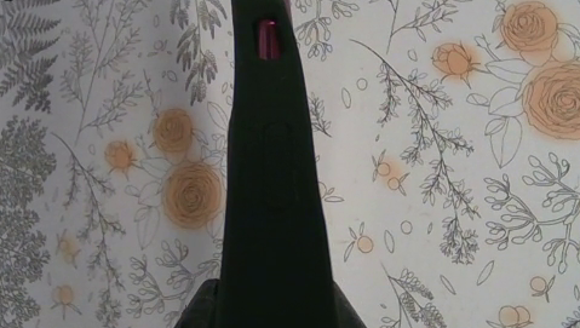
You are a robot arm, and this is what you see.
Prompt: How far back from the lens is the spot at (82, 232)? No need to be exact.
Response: The spot at (82, 232) appears at a camera distance of 0.32 m.

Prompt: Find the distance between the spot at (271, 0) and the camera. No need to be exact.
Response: In this image, the depth of the spot at (271, 0) is roughly 0.12 m.

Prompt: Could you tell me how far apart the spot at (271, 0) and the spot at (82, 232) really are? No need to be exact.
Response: The real-world distance between the spot at (271, 0) and the spot at (82, 232) is approximately 0.26 m.

